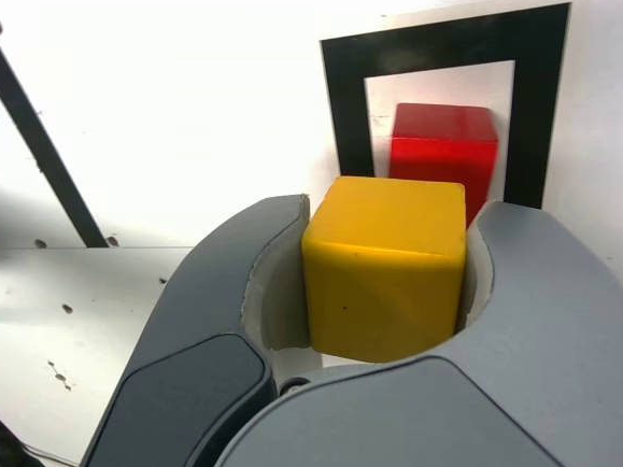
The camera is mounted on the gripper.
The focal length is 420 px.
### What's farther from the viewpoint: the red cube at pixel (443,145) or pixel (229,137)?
Probably pixel (229,137).

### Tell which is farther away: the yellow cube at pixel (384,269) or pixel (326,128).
Pixel (326,128) is the farther one.

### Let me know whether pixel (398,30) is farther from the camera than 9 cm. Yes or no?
yes

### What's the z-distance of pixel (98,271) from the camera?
Around 30.6 cm.

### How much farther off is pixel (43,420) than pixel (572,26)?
It's 32.0 cm farther away.

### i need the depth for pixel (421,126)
About 16.8 cm.

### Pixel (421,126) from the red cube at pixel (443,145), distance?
~1.6 cm

